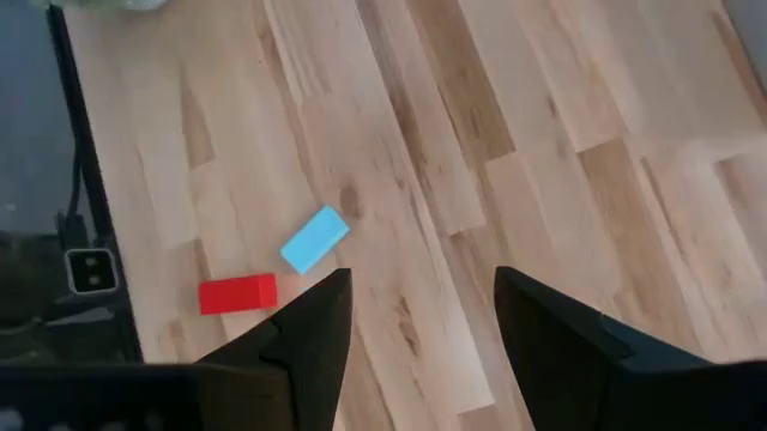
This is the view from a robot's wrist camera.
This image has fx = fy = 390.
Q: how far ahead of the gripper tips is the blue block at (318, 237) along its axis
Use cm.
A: approximately 22 cm
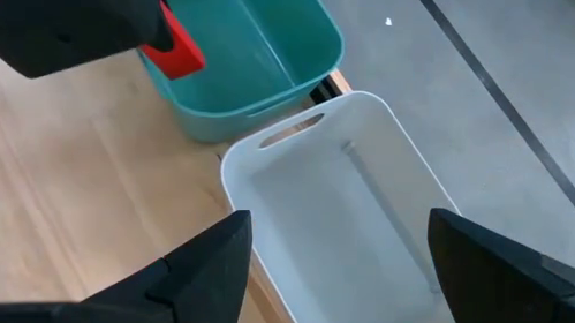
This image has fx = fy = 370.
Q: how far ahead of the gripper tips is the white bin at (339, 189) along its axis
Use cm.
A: approximately 22 cm
